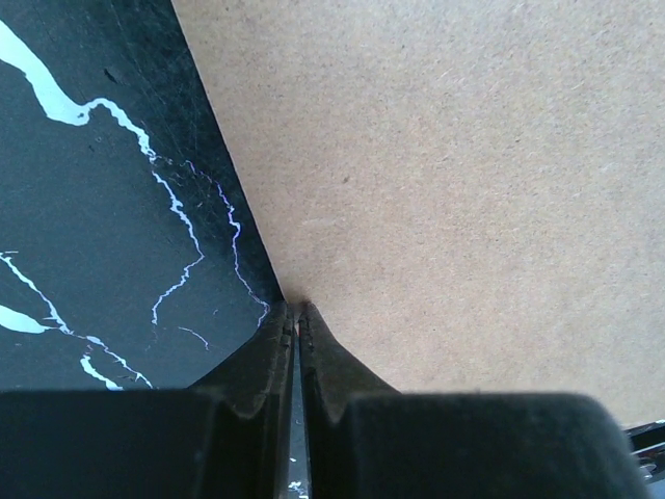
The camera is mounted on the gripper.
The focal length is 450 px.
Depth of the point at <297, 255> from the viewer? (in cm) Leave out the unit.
13
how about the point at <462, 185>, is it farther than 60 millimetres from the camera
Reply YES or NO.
YES.
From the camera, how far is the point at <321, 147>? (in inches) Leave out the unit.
4
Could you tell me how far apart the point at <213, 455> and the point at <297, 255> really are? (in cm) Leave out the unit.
10
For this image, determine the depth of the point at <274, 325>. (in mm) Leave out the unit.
113
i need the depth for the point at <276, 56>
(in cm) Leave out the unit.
9
